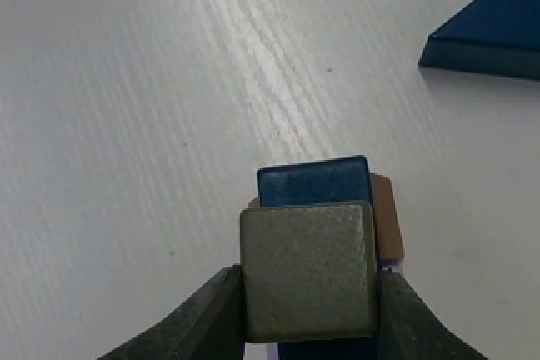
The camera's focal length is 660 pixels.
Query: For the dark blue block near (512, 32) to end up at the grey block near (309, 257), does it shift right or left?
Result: Left
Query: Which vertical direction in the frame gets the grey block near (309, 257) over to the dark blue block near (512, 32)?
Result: Up
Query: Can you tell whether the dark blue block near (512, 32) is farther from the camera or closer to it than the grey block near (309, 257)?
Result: Farther
